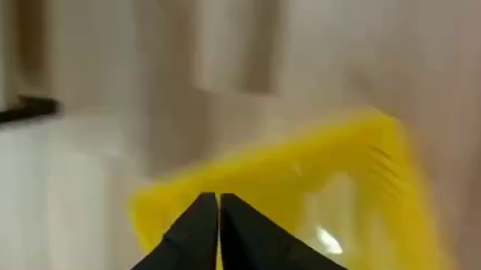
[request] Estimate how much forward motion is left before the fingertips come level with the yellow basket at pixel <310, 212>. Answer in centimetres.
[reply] 7.3
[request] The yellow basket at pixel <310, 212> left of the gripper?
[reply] Nope
